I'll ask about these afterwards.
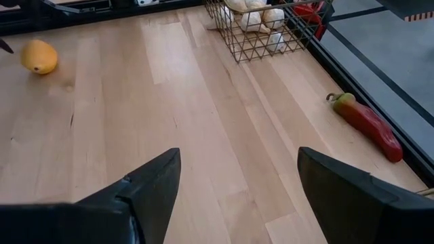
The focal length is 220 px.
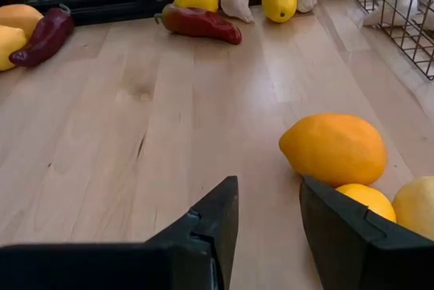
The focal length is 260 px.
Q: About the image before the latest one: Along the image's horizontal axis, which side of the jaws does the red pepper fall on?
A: right
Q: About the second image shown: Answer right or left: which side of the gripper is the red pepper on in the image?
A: left
